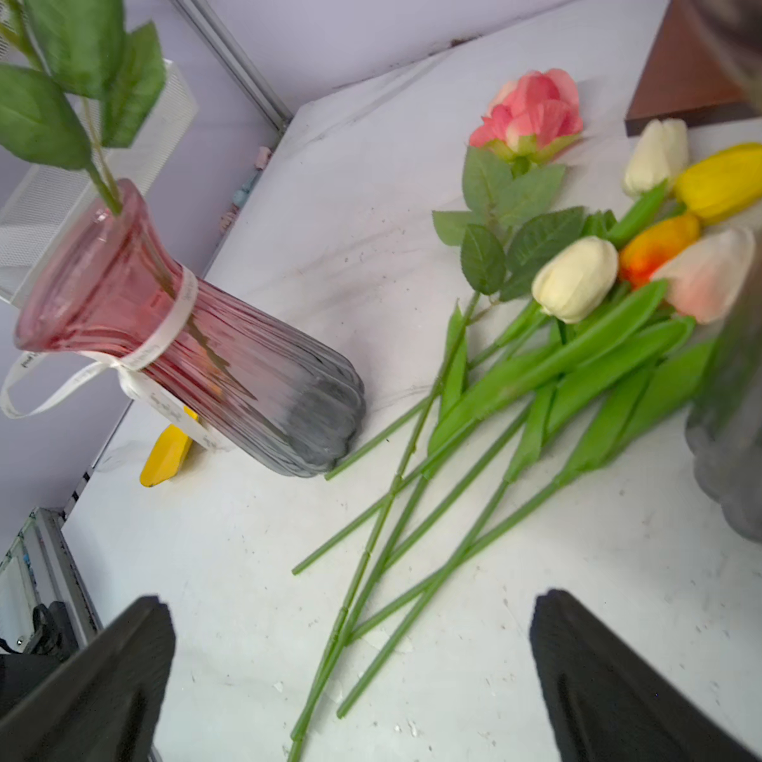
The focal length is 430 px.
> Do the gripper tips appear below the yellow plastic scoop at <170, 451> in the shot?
Yes.
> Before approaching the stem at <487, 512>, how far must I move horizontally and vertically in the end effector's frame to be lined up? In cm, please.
In the gripper frame, pointing the fingers straight at the stem at <487, 512> calls for a shift of 8.1 cm to the right and 9.2 cm down.
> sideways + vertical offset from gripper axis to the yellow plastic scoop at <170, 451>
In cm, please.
To center the yellow plastic scoop at <170, 451> on the tool axis, the gripper moves 20.1 cm to the left and 19.9 cm down.
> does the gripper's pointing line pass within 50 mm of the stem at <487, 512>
No.
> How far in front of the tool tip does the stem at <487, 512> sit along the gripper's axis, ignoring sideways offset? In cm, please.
12.8 cm from the fingertips.
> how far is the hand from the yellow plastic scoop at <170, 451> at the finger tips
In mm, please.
Around 433 mm to the yellow plastic scoop at <170, 451>.
